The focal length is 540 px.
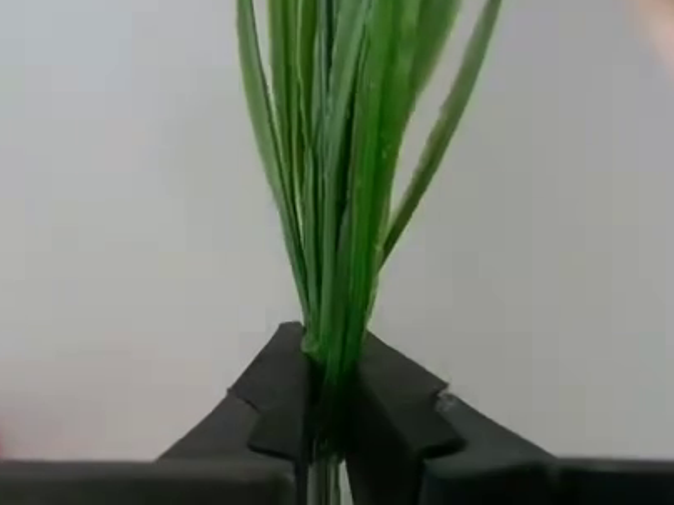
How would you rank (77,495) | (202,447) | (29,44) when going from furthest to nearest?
(29,44)
(202,447)
(77,495)

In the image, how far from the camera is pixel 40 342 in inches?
9.11

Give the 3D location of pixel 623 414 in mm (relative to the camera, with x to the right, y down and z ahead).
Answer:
(100, 58, 203)

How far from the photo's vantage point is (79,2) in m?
0.268

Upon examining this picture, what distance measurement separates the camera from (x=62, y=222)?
0.798 feet

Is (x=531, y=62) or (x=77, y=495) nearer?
(x=77, y=495)

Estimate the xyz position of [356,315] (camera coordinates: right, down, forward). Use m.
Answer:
(0.003, 0.011, 0.093)

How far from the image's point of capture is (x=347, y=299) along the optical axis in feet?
0.300

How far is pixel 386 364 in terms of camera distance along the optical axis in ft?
0.285

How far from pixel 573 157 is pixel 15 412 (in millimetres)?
260

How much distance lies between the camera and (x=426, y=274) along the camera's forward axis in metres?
0.221

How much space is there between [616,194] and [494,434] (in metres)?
0.182

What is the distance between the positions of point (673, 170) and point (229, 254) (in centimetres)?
17.6

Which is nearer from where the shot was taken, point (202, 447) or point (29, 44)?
point (202, 447)

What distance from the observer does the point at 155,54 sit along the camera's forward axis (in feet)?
0.841

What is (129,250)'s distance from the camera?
0.775 feet

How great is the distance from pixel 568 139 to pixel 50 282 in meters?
0.231

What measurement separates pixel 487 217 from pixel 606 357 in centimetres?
6.6

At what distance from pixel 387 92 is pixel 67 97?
9.04 inches

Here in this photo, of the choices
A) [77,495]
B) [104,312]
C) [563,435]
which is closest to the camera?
[77,495]

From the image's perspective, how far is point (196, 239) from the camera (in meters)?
0.234

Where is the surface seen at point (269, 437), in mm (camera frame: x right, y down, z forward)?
(-8, 22, 63)

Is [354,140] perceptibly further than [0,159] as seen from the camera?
No
